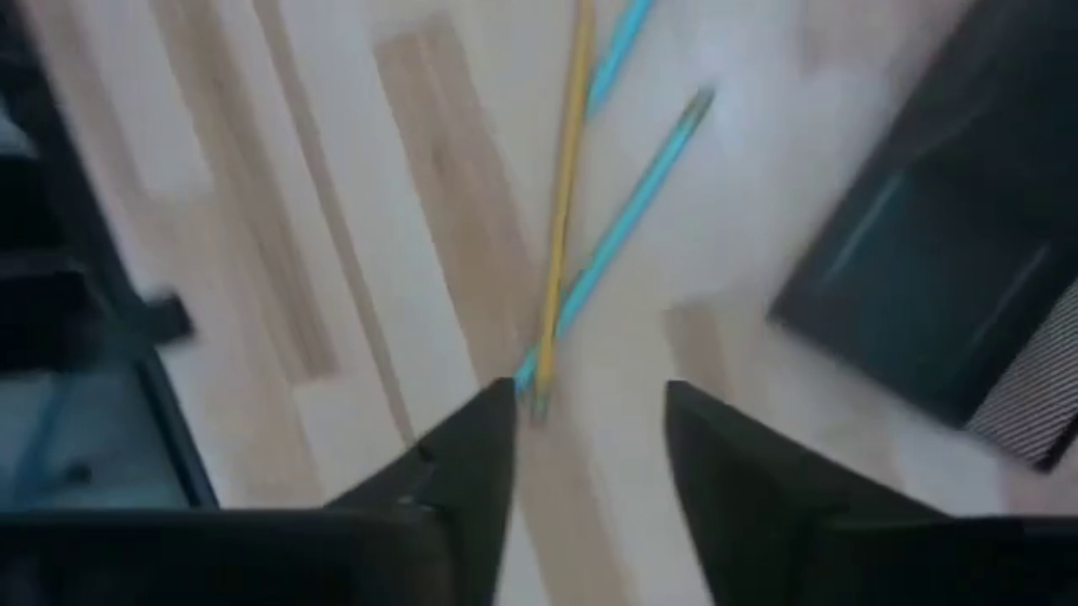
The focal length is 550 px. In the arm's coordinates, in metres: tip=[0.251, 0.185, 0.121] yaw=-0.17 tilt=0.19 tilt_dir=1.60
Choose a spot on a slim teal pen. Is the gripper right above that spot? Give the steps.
Slim teal pen: at (632, 209)
Where the gripper would land: (577, 296)
Gap right in the image ≈ 0.024 m
Gap up in the image ≈ 0.039 m
Image right, in the arm's axes = (cos(yaw), sin(yaw)) = (cos(-0.17), sin(-0.17)) = (0.986, -0.169)
Image up, in the arm's axes = (-sin(yaw), cos(yaw)) = (0.169, 0.986)
Move = gap right · image right + gap up · image up = 0.024 · (0.986, -0.169) + 0.039 · (0.169, 0.986) = (0.030, 0.034) m
Target = tip + move = (0.251, 0.185) + (0.030, 0.034) = (0.281, 0.219) m
Length of the move = √(0.030² + 0.034²) = 0.045 m
Lined up (within 0.02 m)? 0.045 ≥ 0.02, so no
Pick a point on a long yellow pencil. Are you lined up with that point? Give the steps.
Long yellow pencil: at (565, 202)
Where the gripper would land: (577, 296)
Gap right in the image ≈ -0.006 m
Gap up in the image ≈ 0.042 m
Image right, in the arm's axes = (cos(yaw), sin(yaw)) = (cos(-0.17), sin(-0.17)) = (0.986, -0.169)
Image up, in the arm's axes = (-sin(yaw), cos(yaw)) = (0.169, 0.986)
Move = gap right · image right + gap up · image up = -0.006 · (0.986, -0.169) + 0.042 · (0.169, 0.986) = (0.001, 0.042) m
Target = tip + move = (0.251, 0.185) + (0.001, 0.042) = (0.252, 0.227) m
Length of the move = √(0.001² + 0.042²) = 0.042 m
Lined up (within 0.02 m)? 0.042 ≥ 0.02, so no
